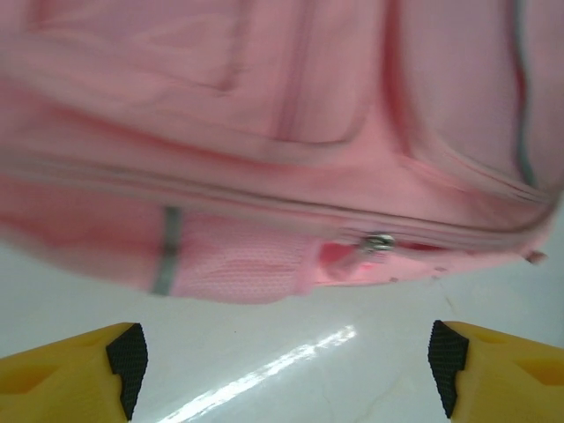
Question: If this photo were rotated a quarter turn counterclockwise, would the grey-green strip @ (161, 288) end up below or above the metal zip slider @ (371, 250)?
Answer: below

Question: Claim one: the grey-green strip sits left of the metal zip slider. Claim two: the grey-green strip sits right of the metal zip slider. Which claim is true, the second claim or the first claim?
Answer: the first claim

